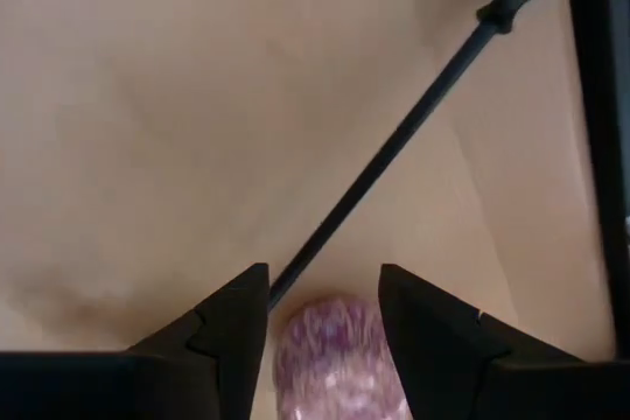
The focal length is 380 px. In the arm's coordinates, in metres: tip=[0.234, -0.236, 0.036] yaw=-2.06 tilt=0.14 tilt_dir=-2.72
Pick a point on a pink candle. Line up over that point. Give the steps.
Pink candle: at (331, 362)
Spot straight below the gripper: (301, 215)
Error right in the image: about 0.008 m
Error up in the image: about -0.050 m
Image right, in the arm's axes = (cos(yaw), sin(yaw)) = (cos(-2.06), sin(-2.06)) = (-0.470, -0.883)
Image up, in the arm's axes = (-sin(yaw), cos(yaw)) = (0.883, -0.470)
Move = error right * image right + error up * image up = 0.008 * (-0.470, -0.883) + (-0.050) * (0.883, -0.470) = (-0.048, 0.016) m
Target = tip + move = (0.234, -0.236) + (-0.048, 0.016) = (0.186, -0.220) m
Length of the move = sqrt((-0.048)^2 + 0.016^2) = 0.051 m
Lined up before the move (within 0.02 m)? 0.051 >= 0.02, so no
